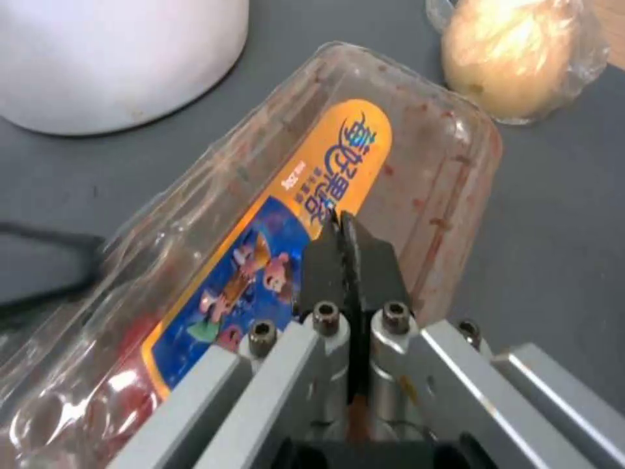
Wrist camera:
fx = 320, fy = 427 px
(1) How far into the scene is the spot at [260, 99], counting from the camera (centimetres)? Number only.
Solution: 21.0
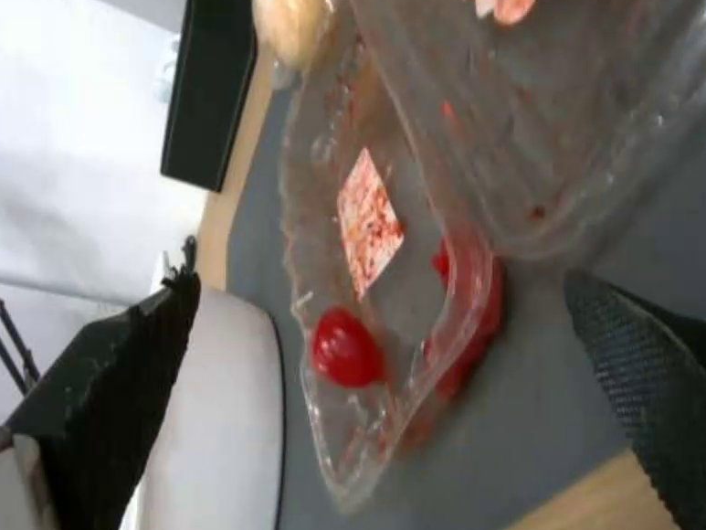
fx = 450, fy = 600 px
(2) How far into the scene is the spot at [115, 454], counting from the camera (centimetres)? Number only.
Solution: 8.2
